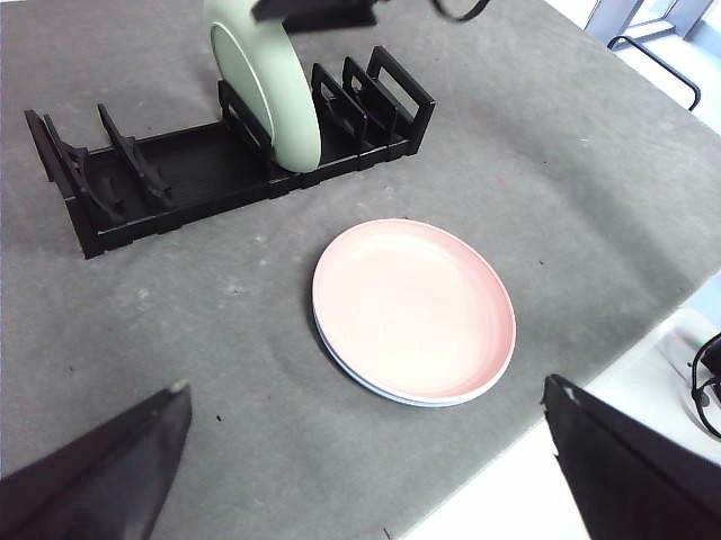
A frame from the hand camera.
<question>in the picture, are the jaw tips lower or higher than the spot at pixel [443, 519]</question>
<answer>higher</answer>
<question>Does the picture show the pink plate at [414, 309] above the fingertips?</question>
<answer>yes</answer>
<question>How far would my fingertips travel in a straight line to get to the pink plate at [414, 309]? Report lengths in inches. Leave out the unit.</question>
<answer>15.4</answer>
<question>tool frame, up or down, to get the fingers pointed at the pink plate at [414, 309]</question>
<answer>down</answer>
